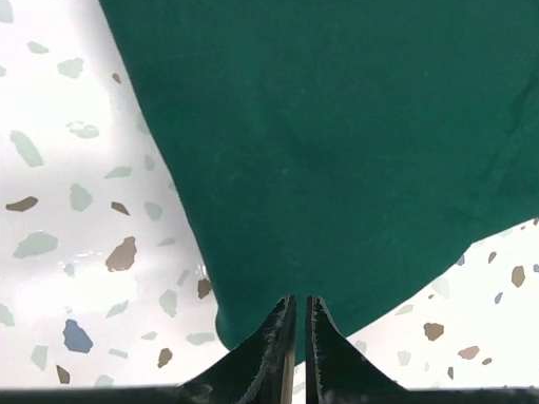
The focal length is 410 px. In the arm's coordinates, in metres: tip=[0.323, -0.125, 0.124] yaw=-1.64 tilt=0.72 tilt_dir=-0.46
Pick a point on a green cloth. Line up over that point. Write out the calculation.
Green cloth: at (352, 129)
Going straight down, the gripper lands at: (268, 260)
Error right in the image ≈ 0.050 m
Error up in the image ≈ 0.066 m
Image right, in the arm's axes = (cos(yaw), sin(yaw)) = (cos(-1.64), sin(-1.64)) = (-0.069, -0.998)
Image up, in the arm's axes = (-sin(yaw), cos(yaw)) = (0.998, -0.069)
Move = error right · image right + error up · image up = 0.050 · (-0.069, -0.998) + 0.066 · (0.998, -0.069) = (0.062, -0.054) m
Goal = tip + move = (0.323, -0.125) + (0.062, -0.054) = (0.385, -0.179) m
Length of the move = √(0.062² + (-0.054)²) = 0.082 m
Lined up to begin with (within 0.02 m)? 0.082 ≥ 0.02, so no
